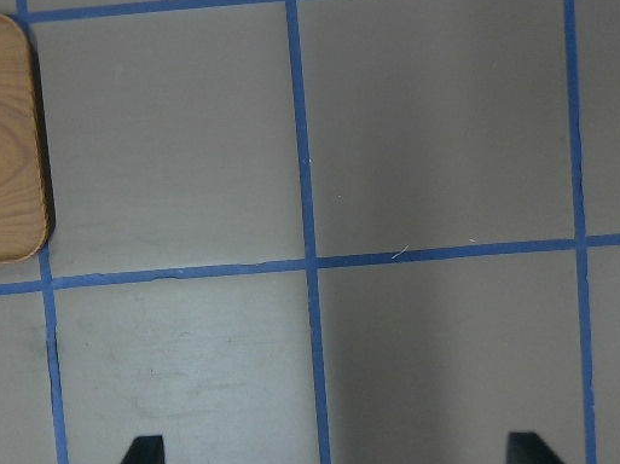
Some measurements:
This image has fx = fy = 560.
From where the picture was taken, the spot at pixel (x=525, y=183) is about 51 cm away.
From the lens, the spot at pixel (x=554, y=227) is about 51 cm away.
In this image, the depth of the spot at pixel (x=104, y=135) is roughly 50 cm.
Looking through the camera, the spot at pixel (x=594, y=349) is about 51 cm away.
The straight-line distance between the spot at pixel (x=126, y=40) and the spot at pixel (x=594, y=349) is 50 cm.
The camera is separated from the spot at pixel (x=404, y=127) by 50 cm.
The depth of the spot at pixel (x=239, y=226) is 50 cm.
The scene depth at the spot at pixel (x=126, y=40) is 50 cm.
